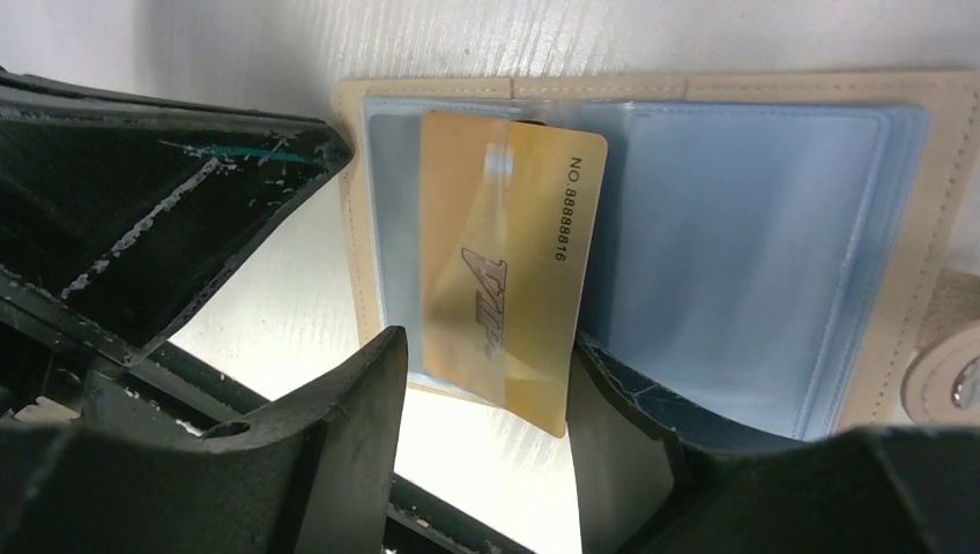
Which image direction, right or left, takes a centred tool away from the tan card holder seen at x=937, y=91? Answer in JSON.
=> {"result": "left"}
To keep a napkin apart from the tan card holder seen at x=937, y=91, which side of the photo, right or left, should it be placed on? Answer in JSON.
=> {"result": "left"}
